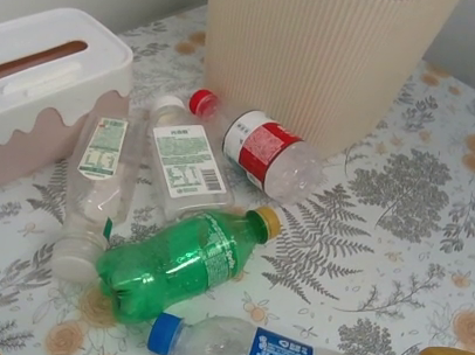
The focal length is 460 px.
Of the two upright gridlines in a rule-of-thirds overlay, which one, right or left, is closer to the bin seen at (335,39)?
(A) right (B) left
(A)
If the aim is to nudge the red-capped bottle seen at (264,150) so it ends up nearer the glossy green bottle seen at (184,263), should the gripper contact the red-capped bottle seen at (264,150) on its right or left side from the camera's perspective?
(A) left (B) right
(B)
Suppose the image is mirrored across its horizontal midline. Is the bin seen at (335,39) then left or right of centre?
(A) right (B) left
(A)
